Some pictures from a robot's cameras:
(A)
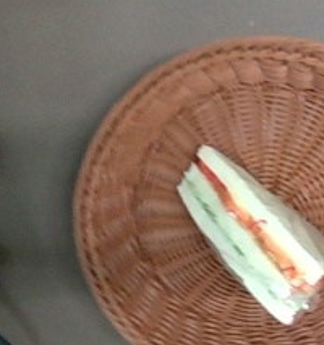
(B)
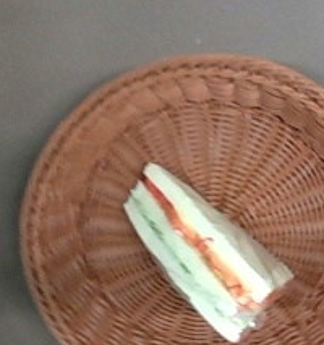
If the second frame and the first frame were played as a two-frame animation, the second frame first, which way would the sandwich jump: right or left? right
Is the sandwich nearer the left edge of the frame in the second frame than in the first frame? yes
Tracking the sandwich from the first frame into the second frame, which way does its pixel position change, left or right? left
